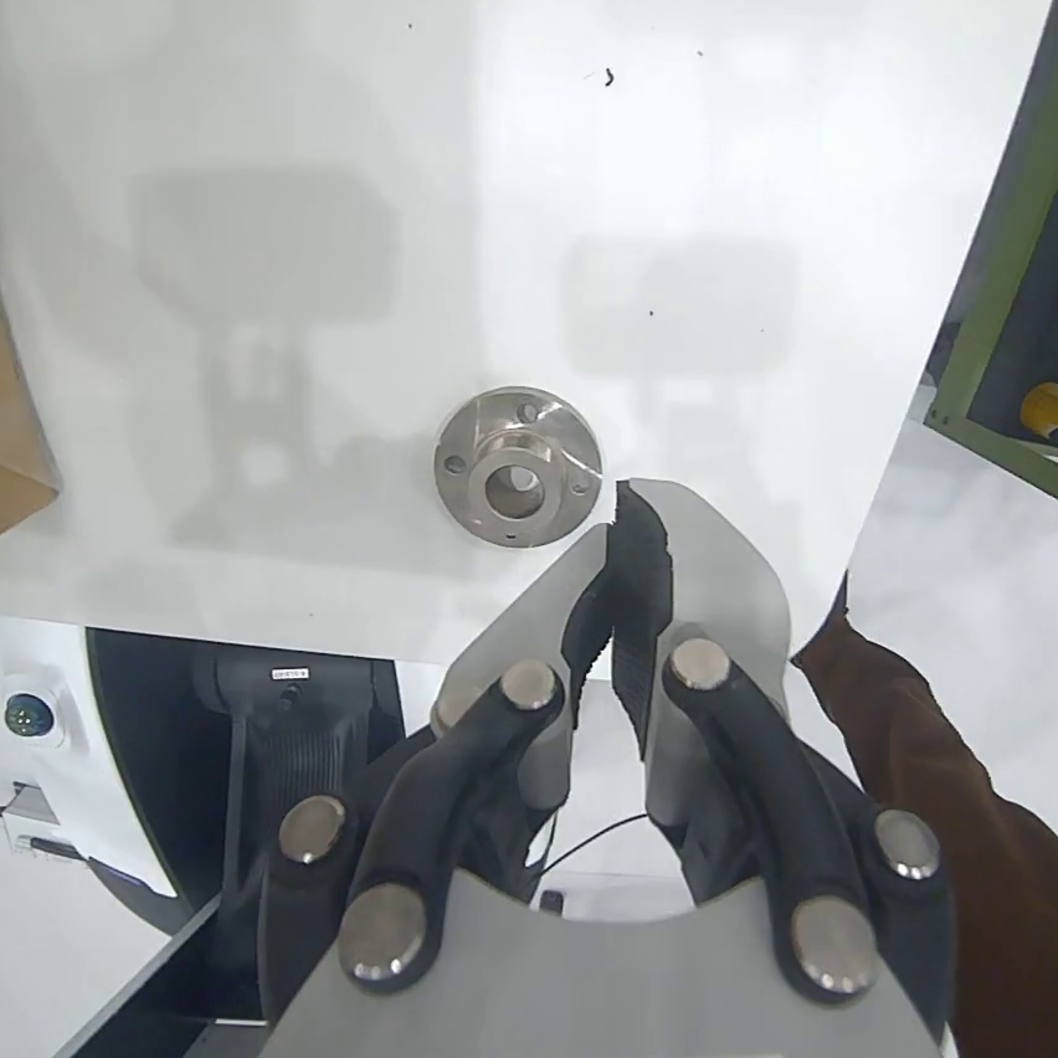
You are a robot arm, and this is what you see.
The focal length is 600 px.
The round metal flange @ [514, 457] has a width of 2.1 in.
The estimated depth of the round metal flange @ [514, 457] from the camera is 7.3 in.
